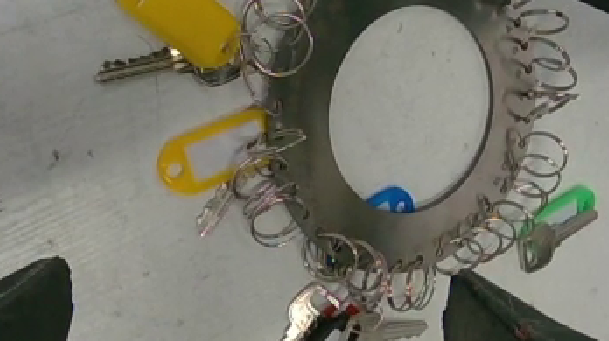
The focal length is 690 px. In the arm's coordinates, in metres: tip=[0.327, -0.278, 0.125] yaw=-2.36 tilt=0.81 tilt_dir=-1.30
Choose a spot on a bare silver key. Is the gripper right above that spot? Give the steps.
Bare silver key: pixel (370, 331)
Where the gripper would land: (127, 193)
Offset right in the image ≈ 0.106 m
Offset up in the image ≈ -0.071 m
Image right, in the arm's axes = (cos(yaw), sin(yaw)) = (cos(-2.36), sin(-2.36)) = (-0.710, -0.704)
Image up, in the arm's axes = (-sin(yaw), cos(yaw)) = (0.704, -0.710)
Move = offset right × image right + offset up × image up = 0.106 × (-0.710, -0.704) + (-0.071) × (0.704, -0.710) = (-0.125, -0.024) m
Goal = tip + move = (0.327, -0.278) + (-0.125, -0.024) = (0.202, -0.302) m
Distance to move = √((-0.125)² + (-0.024)²) = 0.127 m
Lined up (within 0.02 m)? 0.127 ≥ 0.02, so no
